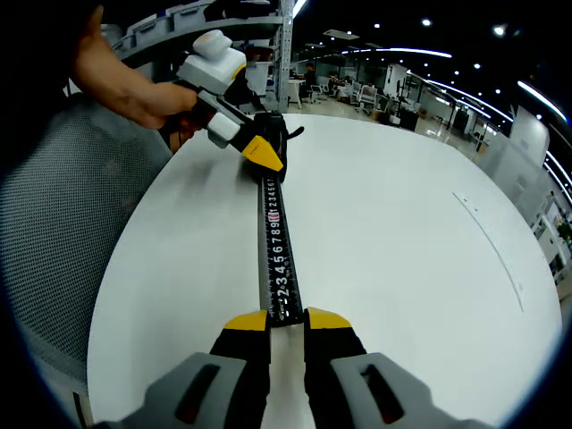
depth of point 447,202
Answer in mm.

261

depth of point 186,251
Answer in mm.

166

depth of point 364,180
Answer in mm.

279

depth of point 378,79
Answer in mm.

4071

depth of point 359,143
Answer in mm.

401

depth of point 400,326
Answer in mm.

122

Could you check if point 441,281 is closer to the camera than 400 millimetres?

Yes

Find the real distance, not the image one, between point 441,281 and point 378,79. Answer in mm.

6425

